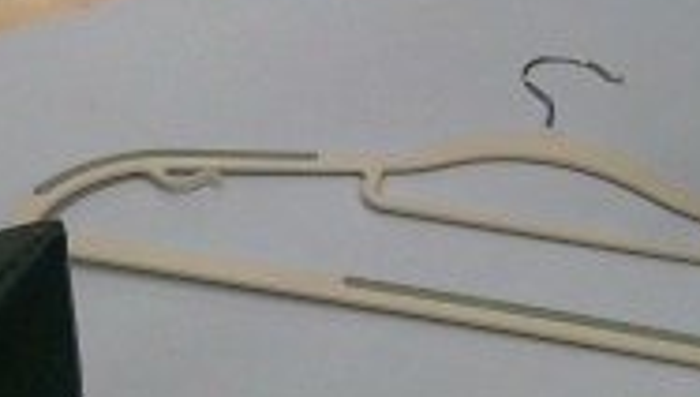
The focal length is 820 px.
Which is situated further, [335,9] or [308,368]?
[335,9]

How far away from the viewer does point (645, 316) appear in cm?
30.0

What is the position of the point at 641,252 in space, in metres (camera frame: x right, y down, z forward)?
(0.117, 0.022, 0.327)

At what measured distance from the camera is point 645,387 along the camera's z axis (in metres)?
0.275

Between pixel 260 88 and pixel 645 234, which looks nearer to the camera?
pixel 645 234

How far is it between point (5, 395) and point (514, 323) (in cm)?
23.7

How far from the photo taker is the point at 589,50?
453mm

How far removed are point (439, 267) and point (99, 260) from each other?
13.1 cm

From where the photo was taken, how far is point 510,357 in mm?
283

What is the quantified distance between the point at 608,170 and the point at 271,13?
214mm

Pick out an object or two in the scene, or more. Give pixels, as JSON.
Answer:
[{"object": "hanger", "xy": [544, 316]}]

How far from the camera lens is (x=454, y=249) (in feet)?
1.065

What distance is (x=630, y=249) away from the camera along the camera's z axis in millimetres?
328

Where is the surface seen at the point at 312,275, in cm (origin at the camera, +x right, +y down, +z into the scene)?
(-1.4, 2.9, 30.9)

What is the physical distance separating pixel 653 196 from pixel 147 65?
0.254 metres

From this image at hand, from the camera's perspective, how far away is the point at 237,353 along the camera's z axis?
27.9cm

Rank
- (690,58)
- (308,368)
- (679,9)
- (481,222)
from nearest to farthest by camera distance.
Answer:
(308,368), (481,222), (690,58), (679,9)

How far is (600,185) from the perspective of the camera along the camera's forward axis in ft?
1.180
